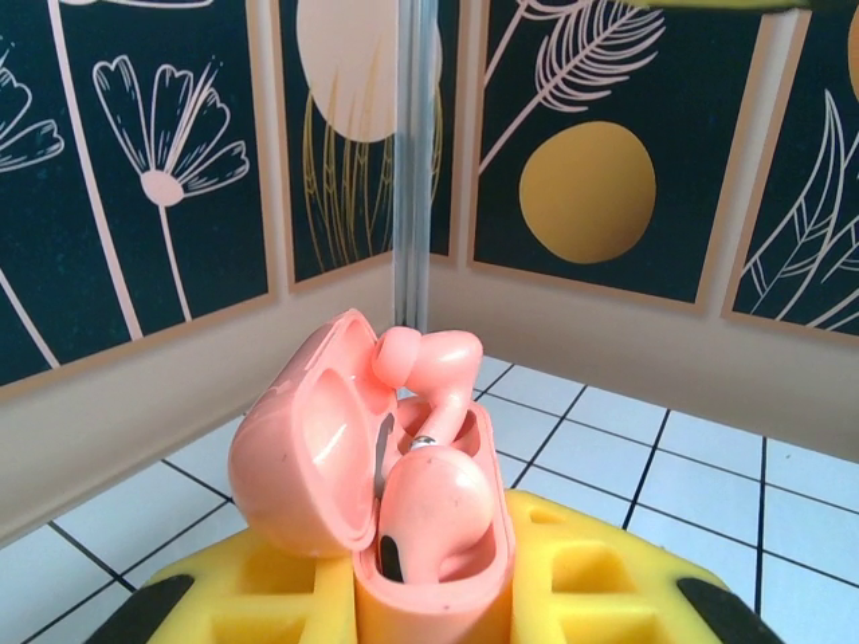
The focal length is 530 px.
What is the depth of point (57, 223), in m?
0.42
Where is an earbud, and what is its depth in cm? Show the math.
Position in the image: (436, 509)
Opposite edges: (379, 514), (493, 514)
Apparent size = 493 - 379 = 114 px
Physical size ≈ 1.5 cm
Distance from the camera = focal length × physical size / apparent size = 530 × 1.5 / 114 = 7.0 cm
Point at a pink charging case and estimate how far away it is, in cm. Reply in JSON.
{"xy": [302, 452], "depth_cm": 6.1}
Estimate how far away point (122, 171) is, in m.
0.45
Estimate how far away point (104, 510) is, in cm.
44.4
